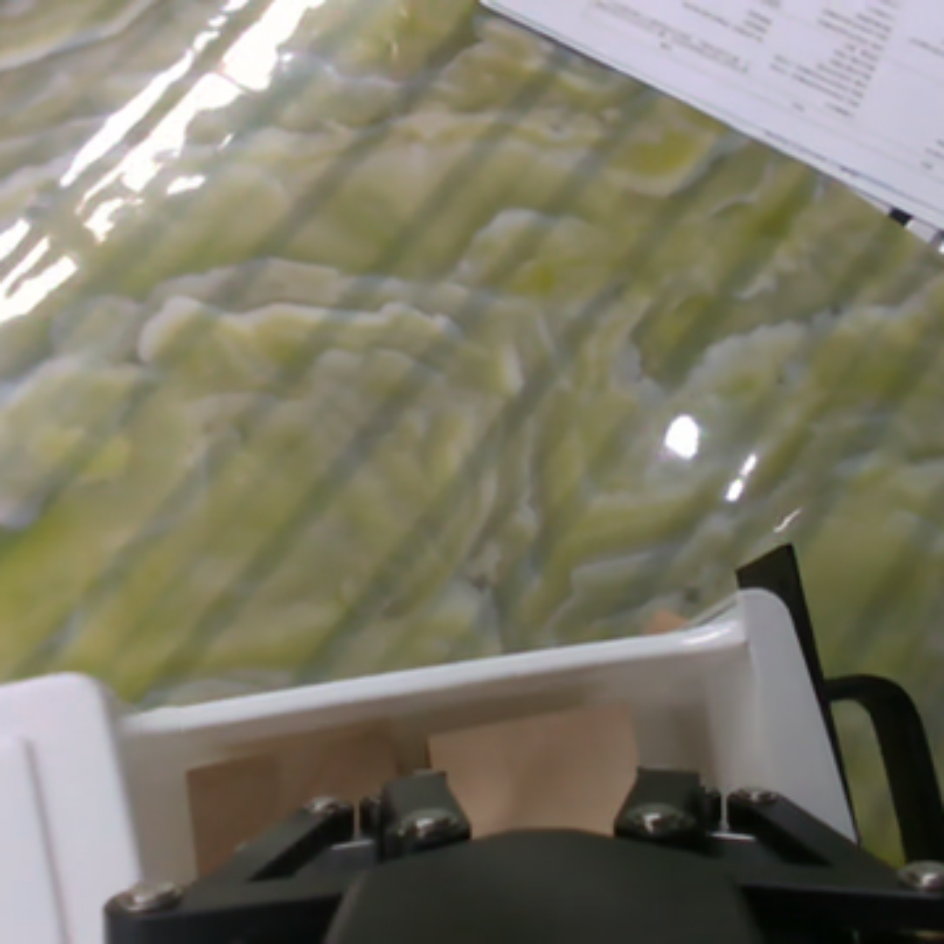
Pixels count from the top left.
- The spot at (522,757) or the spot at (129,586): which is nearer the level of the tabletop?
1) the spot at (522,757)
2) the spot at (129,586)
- 2
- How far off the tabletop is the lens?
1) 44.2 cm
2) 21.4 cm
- 1
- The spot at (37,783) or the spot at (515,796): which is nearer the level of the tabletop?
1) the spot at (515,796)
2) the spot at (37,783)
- 1
